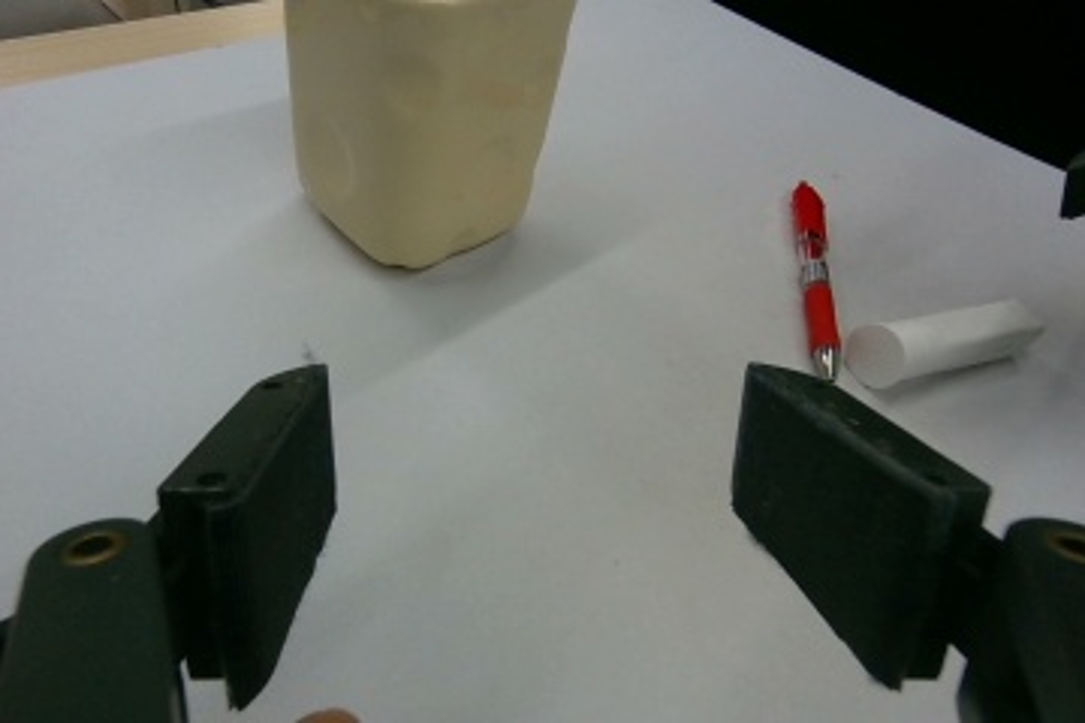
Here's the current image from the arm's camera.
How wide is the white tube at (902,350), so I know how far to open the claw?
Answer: 0.022 m
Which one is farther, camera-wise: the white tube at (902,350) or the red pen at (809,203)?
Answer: the red pen
